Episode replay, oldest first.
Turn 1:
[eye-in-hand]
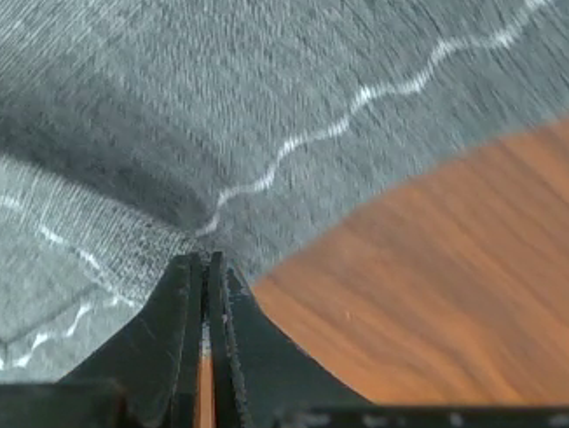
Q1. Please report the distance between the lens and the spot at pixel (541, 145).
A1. 17.1 cm

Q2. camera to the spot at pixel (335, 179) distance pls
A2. 17.9 cm

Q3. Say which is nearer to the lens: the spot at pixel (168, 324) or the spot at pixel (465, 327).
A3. the spot at pixel (168, 324)

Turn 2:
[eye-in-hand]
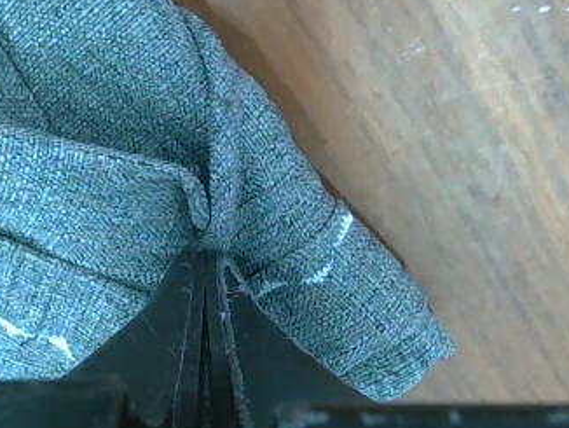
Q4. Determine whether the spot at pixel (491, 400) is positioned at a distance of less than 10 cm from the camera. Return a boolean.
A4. false

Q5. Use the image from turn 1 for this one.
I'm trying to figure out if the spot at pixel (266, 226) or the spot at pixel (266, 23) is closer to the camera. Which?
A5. the spot at pixel (266, 23)

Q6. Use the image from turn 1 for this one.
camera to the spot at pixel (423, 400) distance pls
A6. 22.8 cm

